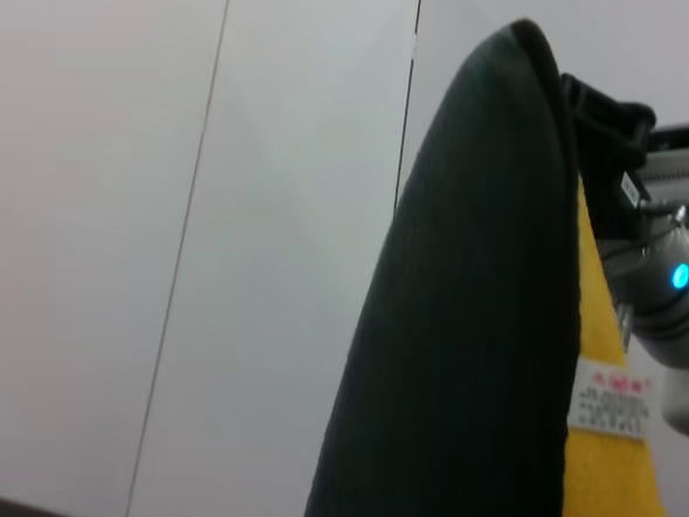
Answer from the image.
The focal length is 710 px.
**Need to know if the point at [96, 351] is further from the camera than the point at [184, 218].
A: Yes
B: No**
B

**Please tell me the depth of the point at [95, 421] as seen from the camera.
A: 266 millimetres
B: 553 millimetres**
B

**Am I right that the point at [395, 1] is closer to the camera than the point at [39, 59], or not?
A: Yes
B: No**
B

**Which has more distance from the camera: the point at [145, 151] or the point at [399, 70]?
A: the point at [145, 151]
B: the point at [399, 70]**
B

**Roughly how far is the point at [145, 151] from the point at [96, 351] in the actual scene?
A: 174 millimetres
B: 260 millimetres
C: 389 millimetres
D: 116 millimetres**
A

